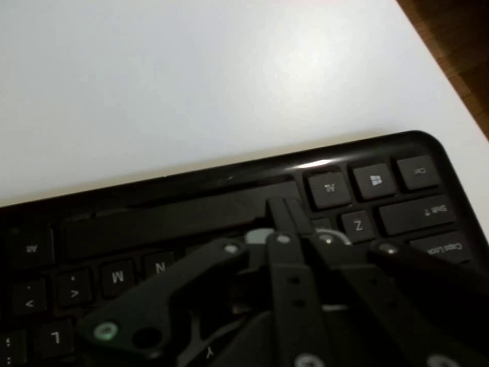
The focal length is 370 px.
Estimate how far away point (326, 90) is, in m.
0.215
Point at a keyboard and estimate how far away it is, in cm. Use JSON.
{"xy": [0, 273], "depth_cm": 16.2}
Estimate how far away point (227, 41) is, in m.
0.219
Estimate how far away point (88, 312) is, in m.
0.161
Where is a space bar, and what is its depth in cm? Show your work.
Position in the image: (115, 232)
Edge pixels: (178, 202), (185, 235)
Span in pixels = √((185 − 178)² + (235 − 202)²) = 34 px
Real span ≈ 1.6 cm
Distance from the camera = focal length × real span / span in pixels = 370 × 1.6 / 34 = 17.4 cm
